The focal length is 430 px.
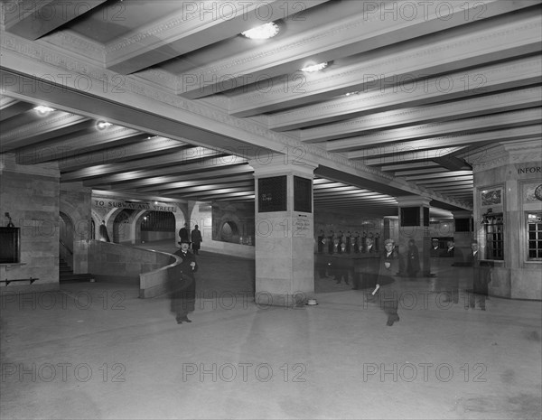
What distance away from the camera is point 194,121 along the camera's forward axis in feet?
27.1

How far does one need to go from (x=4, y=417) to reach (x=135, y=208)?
77.8 feet

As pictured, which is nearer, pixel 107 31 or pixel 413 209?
pixel 107 31

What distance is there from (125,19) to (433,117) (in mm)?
6386

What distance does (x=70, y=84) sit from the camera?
6.21 meters

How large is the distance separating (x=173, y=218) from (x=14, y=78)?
3133 centimetres

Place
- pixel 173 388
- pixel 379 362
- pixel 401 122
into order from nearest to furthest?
pixel 173 388, pixel 379 362, pixel 401 122

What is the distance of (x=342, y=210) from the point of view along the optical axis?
34875mm

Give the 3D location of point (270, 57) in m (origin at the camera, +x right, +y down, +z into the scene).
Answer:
(-0.01, -2.31, 6.56)

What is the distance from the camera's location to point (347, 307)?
10.8m

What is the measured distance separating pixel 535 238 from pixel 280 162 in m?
7.16

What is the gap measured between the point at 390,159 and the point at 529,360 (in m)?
8.52

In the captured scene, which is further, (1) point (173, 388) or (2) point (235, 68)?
(2) point (235, 68)

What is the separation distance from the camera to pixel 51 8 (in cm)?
506

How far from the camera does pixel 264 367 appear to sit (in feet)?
19.0

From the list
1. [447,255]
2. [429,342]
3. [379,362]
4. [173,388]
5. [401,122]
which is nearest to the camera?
[173,388]

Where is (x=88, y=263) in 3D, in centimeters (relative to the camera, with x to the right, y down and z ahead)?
(-779, 227, 1850)

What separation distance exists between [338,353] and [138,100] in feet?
16.8

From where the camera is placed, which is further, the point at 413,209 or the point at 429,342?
the point at 413,209

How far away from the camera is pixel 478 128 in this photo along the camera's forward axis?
32.4 ft

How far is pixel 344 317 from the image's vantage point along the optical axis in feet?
30.8

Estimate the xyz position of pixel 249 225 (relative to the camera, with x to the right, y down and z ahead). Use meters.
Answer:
(-1.63, 1.18, 33.28)

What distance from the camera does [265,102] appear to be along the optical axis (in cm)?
838
